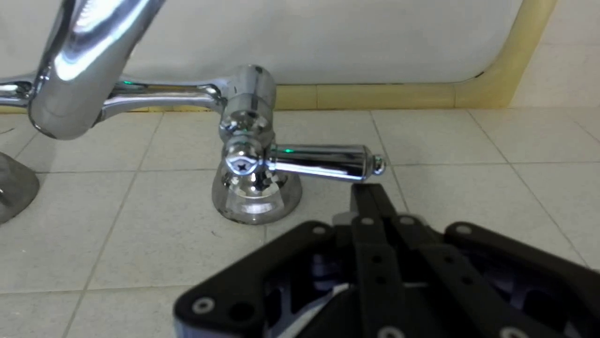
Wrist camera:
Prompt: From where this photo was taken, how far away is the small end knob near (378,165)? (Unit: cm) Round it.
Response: Close to 18 cm.

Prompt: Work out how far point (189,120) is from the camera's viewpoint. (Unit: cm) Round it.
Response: It's roughly 35 cm from the lens.

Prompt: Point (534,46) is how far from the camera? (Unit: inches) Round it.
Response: Somewhere near 13 in.

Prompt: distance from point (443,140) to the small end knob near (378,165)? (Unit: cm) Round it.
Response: 19 cm or so.

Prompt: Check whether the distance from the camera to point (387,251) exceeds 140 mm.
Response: no

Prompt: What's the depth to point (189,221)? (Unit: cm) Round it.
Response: Close to 25 cm.

